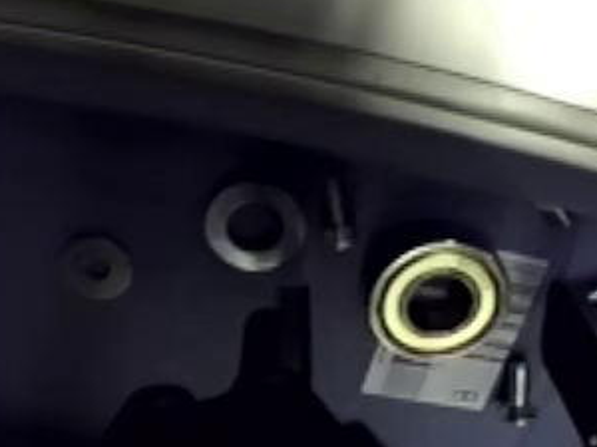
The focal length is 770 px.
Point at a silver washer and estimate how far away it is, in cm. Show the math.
Pixel: (247, 193)
Endpoints: (205, 227), (305, 227)
Apparent span = 305 - 205 = 100 px
Actual span ~ 2.3 cm
Distance from the camera = focal length * actual span / apparent span = 770 * 2.3 / 100 = 17.7 cm
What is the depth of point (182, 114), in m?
0.15
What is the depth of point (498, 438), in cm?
21.4
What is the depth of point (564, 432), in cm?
21.3
